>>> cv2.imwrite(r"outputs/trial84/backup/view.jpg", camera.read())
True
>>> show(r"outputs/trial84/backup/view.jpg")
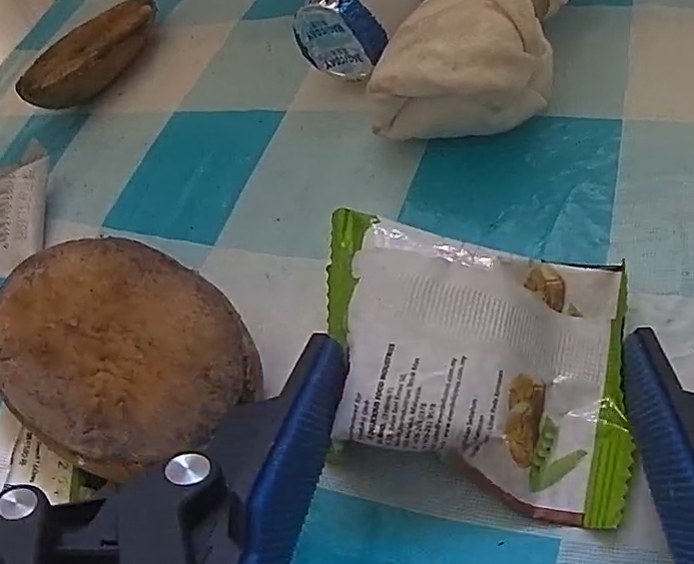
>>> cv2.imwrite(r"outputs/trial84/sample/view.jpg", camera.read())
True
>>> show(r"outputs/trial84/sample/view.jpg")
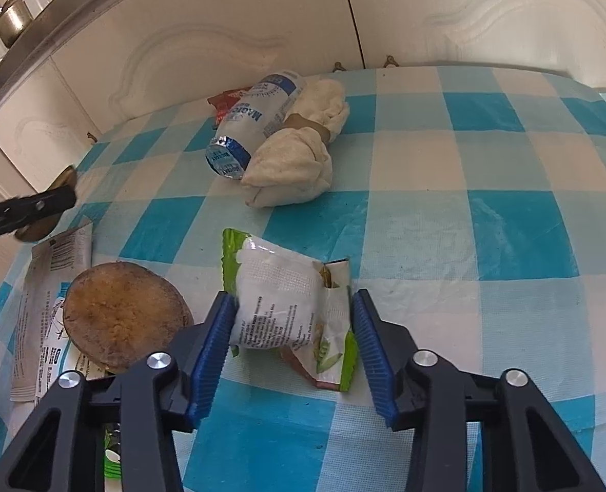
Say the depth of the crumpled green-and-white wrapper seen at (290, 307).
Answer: 121 mm
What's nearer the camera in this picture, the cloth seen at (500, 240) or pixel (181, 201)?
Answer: The cloth seen at (500, 240)
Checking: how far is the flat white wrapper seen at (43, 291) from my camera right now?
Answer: 177 mm
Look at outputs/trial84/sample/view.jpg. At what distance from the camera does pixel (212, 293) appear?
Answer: 161 mm
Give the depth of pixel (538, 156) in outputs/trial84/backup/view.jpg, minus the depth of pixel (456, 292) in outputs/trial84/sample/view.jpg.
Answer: 34 mm
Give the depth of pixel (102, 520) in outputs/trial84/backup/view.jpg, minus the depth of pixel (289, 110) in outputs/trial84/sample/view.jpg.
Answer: -112 mm
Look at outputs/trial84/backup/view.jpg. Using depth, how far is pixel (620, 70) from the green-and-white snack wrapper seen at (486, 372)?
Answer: 110 mm
